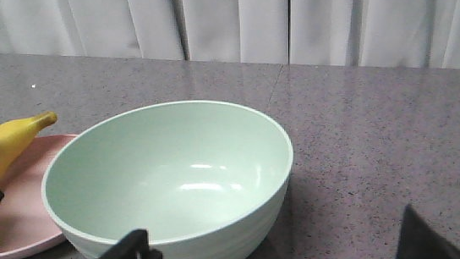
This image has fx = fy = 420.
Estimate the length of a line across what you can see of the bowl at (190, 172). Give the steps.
Real span ≈ 19.2 cm
Edges: (64, 147), (274, 220)
Apparent span = √((274 - 64)² + (220 - 147)²) = 222 px
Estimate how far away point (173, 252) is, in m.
0.268
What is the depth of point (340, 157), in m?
0.503
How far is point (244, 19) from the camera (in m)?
0.731
